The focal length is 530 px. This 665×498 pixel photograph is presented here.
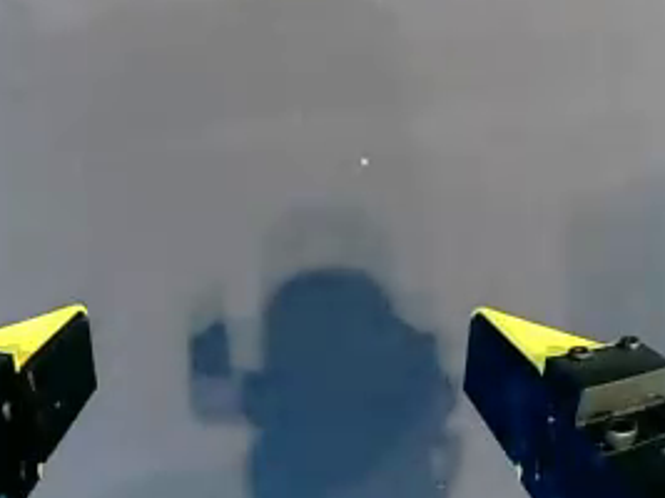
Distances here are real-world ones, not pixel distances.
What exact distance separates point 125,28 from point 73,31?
36 mm

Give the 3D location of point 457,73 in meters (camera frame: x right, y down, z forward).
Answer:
(0.071, -0.095, 0.274)

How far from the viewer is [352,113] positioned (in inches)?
10.77

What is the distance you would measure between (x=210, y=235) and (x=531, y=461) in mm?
217

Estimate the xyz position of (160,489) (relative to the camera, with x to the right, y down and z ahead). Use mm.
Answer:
(-93, 145, 272)

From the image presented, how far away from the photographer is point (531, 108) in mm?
275

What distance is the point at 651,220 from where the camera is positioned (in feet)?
0.903

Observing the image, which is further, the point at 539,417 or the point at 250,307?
the point at 250,307

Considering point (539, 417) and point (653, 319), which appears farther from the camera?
point (653, 319)

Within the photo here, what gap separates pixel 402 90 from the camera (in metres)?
0.274

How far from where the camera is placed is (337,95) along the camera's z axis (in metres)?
0.274

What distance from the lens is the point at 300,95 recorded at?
10.76 inches

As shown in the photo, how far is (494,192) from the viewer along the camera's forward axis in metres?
0.274

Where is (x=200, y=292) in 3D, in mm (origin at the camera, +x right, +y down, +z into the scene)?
(-69, 25, 272)

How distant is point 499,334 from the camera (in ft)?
0.329

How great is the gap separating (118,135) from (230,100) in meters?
0.068

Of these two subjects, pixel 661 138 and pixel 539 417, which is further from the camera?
pixel 661 138

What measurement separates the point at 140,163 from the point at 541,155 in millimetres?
223

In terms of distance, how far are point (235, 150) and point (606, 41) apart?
0.771 ft

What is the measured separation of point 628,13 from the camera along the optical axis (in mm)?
275

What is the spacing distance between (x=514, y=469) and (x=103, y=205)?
0.277 m
